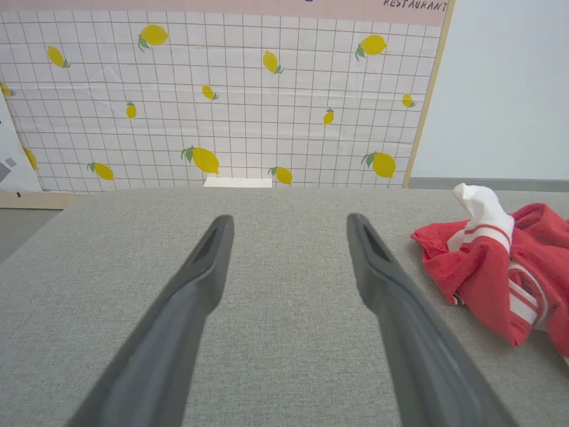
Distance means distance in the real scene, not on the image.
straight-line distance the point at column 271, row 263 to the point at column 159, row 79: 75 centimeters.
the point at column 251, row 378 depth estimate: 20 centimeters.
3D dist the point at column 251, row 378 to the point at column 365, row 141: 85 centimeters.
camera-to-point at column 159, row 79 distance: 79 centimeters.
the point at column 365, row 141 distance from viewpoint: 92 centimeters.
